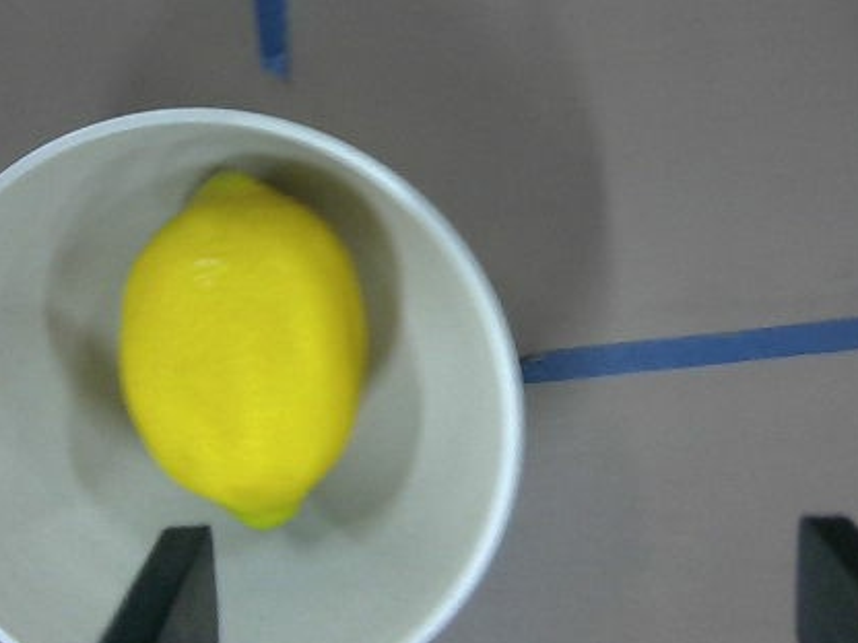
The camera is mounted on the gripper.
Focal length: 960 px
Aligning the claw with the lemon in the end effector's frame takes 0.057 m to the left and 0.020 m up.
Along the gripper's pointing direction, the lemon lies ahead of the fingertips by 0.077 m.
